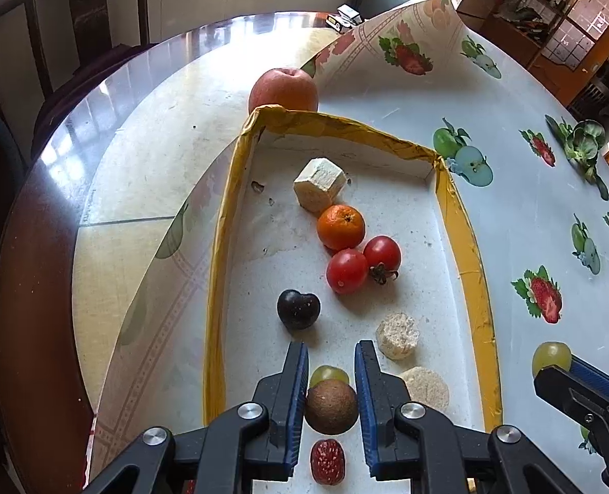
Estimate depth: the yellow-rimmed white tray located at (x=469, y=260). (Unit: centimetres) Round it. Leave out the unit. 23
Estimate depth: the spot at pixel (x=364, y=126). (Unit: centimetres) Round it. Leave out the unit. 27
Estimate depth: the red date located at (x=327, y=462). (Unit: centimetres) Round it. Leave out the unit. 15
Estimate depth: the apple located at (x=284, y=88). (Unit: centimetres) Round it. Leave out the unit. 25
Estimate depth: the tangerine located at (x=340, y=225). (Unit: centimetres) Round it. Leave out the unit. 22
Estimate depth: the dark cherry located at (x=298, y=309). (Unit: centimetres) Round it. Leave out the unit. 19
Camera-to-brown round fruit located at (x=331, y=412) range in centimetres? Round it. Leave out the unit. 10
